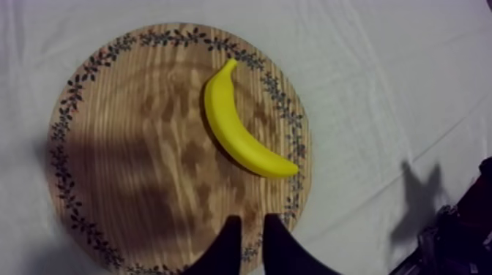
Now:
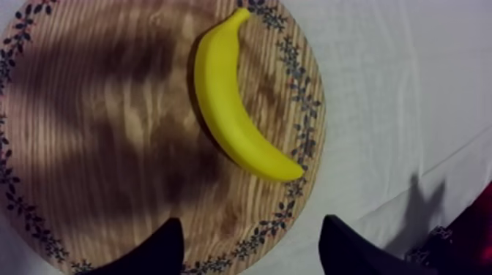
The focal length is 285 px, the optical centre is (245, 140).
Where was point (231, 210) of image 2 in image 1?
[250, 207]
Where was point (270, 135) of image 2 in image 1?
[269, 146]
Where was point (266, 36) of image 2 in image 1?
[252, 75]
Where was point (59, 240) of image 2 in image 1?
[116, 249]
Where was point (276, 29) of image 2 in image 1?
[258, 69]
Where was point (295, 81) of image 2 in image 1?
[279, 103]
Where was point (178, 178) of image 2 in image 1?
[205, 188]
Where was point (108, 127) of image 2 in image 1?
[149, 156]
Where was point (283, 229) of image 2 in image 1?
[294, 218]
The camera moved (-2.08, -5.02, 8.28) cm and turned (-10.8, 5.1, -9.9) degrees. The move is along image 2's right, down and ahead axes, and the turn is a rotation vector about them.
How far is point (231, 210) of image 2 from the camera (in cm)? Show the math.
In image 1: (250, 207)
Lens distortion: small
Without the rotation = (250, 207) rotated by (10.8, -5.1, 9.9) degrees = (218, 150)
Shift in y = 150 − 210 = -60 px
Pixels from centre = 150 − 140 = 10 px
Depth = (focal length × move down − pixels from centre × move ahead) ÷ shift = (285 × (-5.02) − 10 × 8.28) ÷ (-60) = (-1430.7 − 82.8) ÷ (-60) = -1513.5 ÷ (-60) = 25.2 cm
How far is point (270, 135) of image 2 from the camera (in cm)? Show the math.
In image 1: (269, 146)
Lens distortion: small
Without the rotation = (269, 146) rotated by (10.8, -5.1, 9.9) degrees = (247, 94)
Shift in y = 94 − 135 = -41 px
Pixels from centre = 94 − 140 = -46 px
Depth = (focal length × move down − pixels from centre × move ahead) ÷ shift = (285 × (-5.02) − (-46) × 8.28) ÷ (-41) = (-1430.7 − (-380.88)) ÷ (-41) = -1049.82 ÷ (-41) = 25.6 cm
